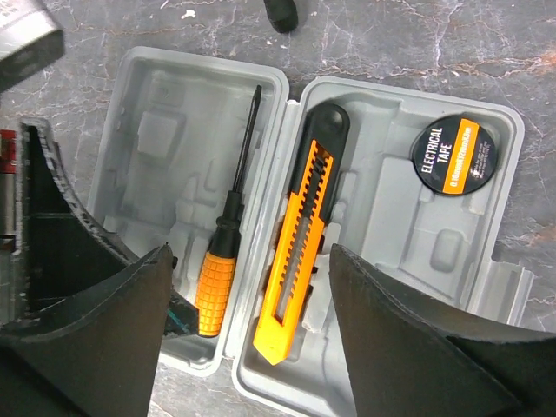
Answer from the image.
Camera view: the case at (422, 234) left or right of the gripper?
right

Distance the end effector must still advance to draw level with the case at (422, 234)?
46 millimetres

